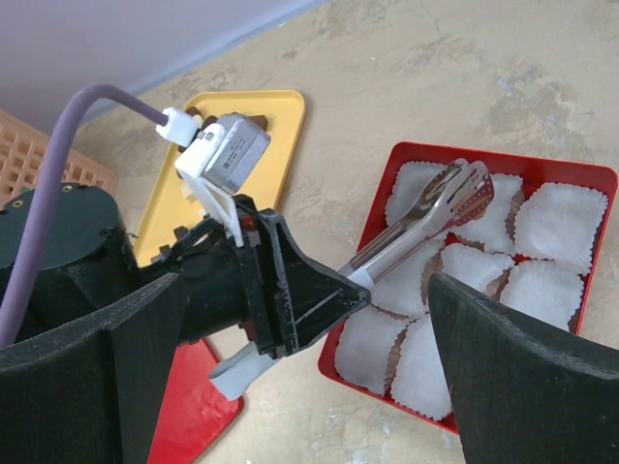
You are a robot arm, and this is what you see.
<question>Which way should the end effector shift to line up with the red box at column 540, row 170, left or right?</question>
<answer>right</answer>
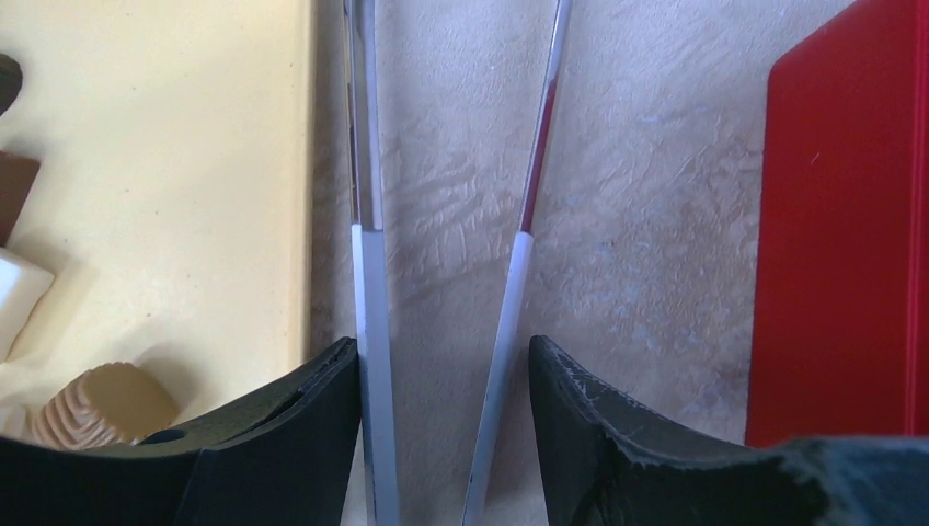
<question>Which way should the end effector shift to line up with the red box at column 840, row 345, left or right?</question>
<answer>right</answer>
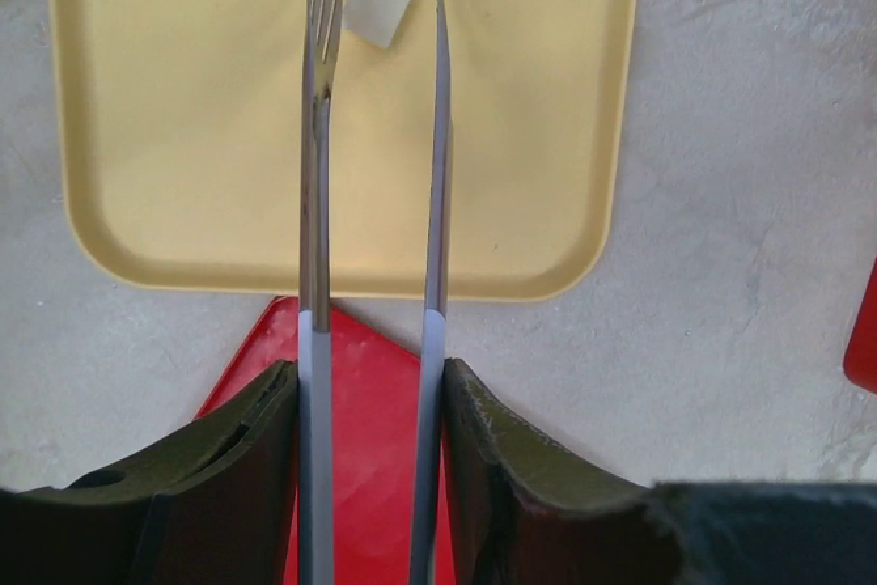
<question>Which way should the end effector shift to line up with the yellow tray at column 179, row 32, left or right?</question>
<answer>left</answer>
